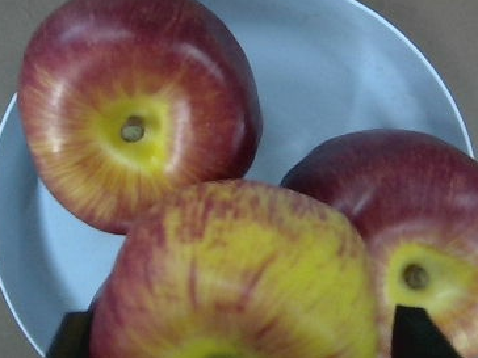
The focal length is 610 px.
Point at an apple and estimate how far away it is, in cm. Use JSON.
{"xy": [234, 311], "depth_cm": 12.0}
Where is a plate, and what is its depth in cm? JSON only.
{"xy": [339, 49], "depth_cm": 22.8}
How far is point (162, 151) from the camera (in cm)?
17.3
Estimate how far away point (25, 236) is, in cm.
24.1
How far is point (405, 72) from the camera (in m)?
0.223
